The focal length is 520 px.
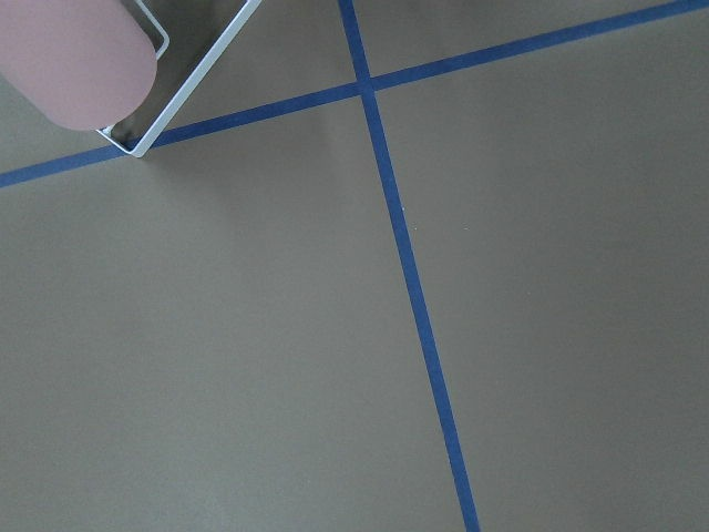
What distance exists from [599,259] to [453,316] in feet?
0.360

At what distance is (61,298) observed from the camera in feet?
1.225

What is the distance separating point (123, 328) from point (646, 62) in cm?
41.5

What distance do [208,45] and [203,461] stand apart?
297 millimetres

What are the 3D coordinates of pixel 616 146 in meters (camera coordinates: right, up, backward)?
(0.183, 0.085, -0.360)

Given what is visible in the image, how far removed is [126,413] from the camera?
374mm

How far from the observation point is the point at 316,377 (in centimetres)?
37.0

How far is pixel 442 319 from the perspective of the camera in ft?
1.203

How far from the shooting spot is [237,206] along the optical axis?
36.8 cm

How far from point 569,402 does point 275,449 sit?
21.3 cm

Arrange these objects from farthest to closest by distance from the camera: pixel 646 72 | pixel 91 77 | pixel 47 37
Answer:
pixel 646 72 > pixel 91 77 > pixel 47 37

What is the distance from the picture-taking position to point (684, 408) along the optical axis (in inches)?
14.30

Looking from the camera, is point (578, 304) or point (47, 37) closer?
point (47, 37)

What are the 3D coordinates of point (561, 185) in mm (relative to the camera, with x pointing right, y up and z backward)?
(145, 59, -362)

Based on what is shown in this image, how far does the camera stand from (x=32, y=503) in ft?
1.238

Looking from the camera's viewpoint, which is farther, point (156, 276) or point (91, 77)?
point (156, 276)

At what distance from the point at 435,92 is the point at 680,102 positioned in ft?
0.560

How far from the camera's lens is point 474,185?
0.363m

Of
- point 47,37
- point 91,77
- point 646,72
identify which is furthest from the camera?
point 646,72

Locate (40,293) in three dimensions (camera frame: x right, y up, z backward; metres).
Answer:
(-0.228, -0.018, -0.374)

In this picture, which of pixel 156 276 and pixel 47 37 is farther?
pixel 156 276

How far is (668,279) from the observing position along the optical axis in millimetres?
361

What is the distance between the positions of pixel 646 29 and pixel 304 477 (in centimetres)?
39.8
